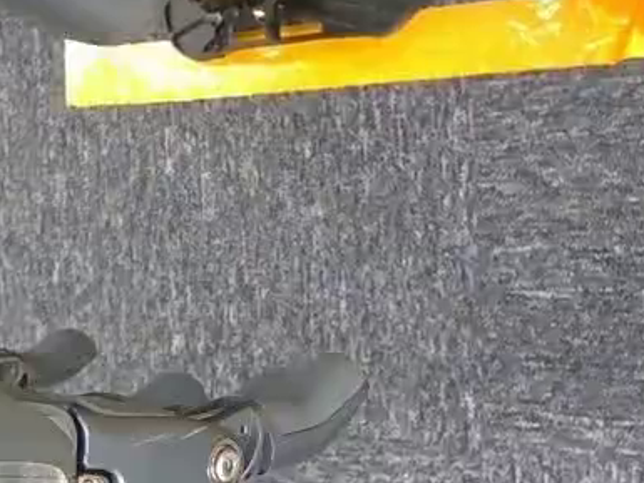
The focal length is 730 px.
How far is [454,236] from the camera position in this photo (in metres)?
0.642

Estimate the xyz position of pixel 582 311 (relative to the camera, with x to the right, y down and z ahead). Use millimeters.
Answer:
(199, 54, 625)

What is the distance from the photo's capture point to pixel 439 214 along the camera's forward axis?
0.643m

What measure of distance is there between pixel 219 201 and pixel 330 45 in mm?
176

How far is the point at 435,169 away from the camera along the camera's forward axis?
2.104 ft

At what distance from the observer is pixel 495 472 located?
648 mm

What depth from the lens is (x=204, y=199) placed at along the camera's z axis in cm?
69.4

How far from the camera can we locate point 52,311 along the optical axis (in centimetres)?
74.2

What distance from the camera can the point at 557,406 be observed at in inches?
24.96

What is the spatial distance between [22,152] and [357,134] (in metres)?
0.364

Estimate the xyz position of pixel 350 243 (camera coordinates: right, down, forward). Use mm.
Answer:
(22, 1, 663)

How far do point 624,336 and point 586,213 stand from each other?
99 millimetres

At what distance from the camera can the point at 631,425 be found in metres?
0.625

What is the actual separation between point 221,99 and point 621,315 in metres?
0.379

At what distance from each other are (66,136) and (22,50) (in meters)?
0.113

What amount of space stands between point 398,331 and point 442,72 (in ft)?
0.736

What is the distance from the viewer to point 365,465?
0.671 meters

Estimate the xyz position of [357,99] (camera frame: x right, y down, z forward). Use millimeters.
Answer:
(28, -126, 653)
